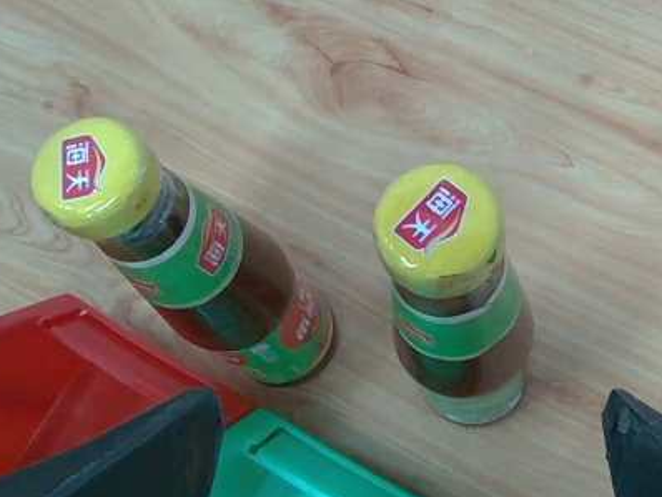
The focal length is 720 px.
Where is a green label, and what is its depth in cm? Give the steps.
Pixel: (446, 336)
Opposite edges: (400, 332), (522, 303)
Size in pixels = √((522 - 400)² + (332 - 303)²) = 125 px
Actual size ≈ 3.9 cm
Distance = focal length · actual size / size in pixels = 720 · 3.9 / 125 = 22.5 cm
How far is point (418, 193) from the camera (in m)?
0.177
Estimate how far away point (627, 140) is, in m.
0.383
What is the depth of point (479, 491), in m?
0.339
